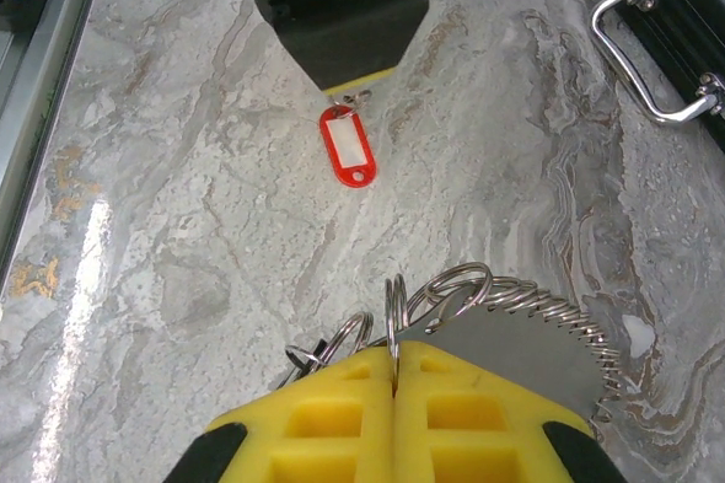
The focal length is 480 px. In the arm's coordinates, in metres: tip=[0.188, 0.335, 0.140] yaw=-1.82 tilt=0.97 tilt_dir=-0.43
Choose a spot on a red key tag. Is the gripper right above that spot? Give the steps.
Red key tag: at (344, 138)
Going straight down, the gripper lands at: (317, 414)
Gap right in the image ≈ 0.005 m
Gap up in the image ≈ 0.133 m
Image right, in the arm's axes = (cos(yaw), sin(yaw)) = (cos(-1.82), sin(-1.82)) = (-0.247, -0.969)
Image up, in the arm's axes = (-sin(yaw), cos(yaw)) = (0.969, -0.247)
Move = gap right × image right + gap up × image up = 0.005 × (-0.247, -0.969) + 0.133 × (0.969, -0.247) = (0.128, -0.038) m
Goal = tip + move = (0.188, 0.335) + (0.128, -0.038) = (0.316, 0.297) m
Length of the move = √(0.128² + (-0.038)²) = 0.134 m
Lined up (within 0.02 m)? 0.134 ≥ 0.02, so no
